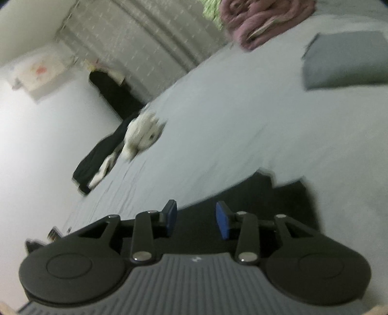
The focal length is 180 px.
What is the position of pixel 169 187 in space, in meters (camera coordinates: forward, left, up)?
(0.385, 0.056, -0.058)

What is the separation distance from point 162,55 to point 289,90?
7.234 feet

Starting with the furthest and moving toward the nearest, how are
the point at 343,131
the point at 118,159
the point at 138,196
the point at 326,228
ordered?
the point at 118,159, the point at 138,196, the point at 343,131, the point at 326,228

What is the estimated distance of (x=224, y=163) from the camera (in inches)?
12.21

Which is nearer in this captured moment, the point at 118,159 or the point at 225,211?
the point at 225,211

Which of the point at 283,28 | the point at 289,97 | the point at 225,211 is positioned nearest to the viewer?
the point at 225,211

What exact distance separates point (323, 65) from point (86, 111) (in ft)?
8.103

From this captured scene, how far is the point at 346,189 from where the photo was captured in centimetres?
13.5

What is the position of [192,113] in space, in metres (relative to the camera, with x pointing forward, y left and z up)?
(0.603, 0.011, 0.160)

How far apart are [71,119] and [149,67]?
122.9 centimetres

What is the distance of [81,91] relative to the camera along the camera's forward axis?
6.599 ft

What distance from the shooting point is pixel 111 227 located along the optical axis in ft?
0.247

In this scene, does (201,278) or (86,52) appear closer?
(201,278)

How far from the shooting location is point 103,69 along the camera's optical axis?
2.149m

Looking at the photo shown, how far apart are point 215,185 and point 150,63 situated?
7.728ft

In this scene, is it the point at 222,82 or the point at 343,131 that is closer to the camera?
the point at 343,131

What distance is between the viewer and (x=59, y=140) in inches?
62.72

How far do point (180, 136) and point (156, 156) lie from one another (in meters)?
0.100

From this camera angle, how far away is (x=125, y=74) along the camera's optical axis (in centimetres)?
223.7

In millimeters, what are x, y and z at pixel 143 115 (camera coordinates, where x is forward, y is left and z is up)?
(676, 206, 178)

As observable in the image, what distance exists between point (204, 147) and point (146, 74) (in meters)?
2.276

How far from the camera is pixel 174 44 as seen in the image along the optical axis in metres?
1.931

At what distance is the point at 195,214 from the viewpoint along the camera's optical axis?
9.54 inches
